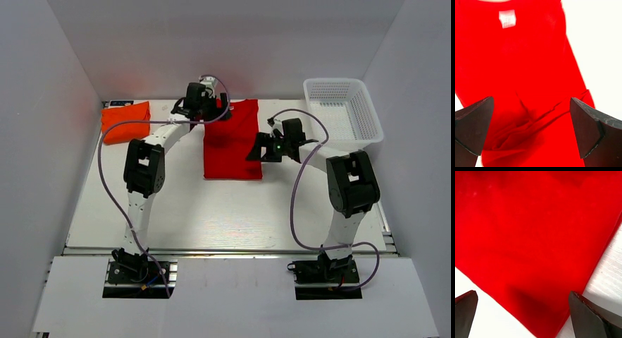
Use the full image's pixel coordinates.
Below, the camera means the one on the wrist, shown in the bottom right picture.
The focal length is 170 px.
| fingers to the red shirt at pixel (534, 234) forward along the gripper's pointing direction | 0.069 m |
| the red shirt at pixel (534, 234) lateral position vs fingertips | right 0.011 m |
